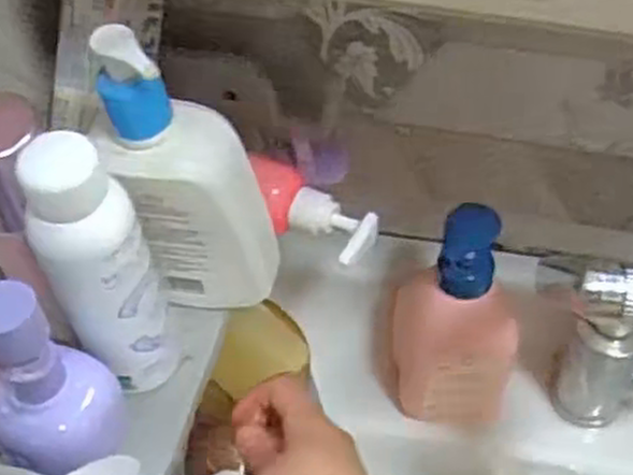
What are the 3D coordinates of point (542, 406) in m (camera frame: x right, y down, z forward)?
(0.175, 0.131, 0.673)

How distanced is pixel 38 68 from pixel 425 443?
0.370 meters

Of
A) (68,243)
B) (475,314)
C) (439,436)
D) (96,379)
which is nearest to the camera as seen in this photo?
(68,243)

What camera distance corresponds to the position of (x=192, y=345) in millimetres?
541

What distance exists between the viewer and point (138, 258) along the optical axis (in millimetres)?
420

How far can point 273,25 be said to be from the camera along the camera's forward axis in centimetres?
53.9

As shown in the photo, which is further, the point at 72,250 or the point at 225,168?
the point at 225,168

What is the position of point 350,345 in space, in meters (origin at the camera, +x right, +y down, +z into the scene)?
(0.027, 0.086, 0.688)

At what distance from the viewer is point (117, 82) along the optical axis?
1.308 ft

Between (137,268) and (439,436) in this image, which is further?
(439,436)

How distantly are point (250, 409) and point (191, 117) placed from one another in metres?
0.181

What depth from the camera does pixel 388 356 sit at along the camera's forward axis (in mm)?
662

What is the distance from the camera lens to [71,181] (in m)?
0.369

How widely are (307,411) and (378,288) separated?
18.8 centimetres

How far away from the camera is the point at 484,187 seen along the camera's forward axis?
0.619m

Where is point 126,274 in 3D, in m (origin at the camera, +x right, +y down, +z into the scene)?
(-0.091, 0.018, 0.415)

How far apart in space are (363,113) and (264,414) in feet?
0.676

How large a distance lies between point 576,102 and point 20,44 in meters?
0.330

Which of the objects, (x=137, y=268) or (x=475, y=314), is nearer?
(x=137, y=268)

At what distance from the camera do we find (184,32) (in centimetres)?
52.6

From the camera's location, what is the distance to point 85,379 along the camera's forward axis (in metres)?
0.429

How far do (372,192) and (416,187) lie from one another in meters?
0.033

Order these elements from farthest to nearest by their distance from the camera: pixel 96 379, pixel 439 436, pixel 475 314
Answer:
1. pixel 439 436
2. pixel 475 314
3. pixel 96 379
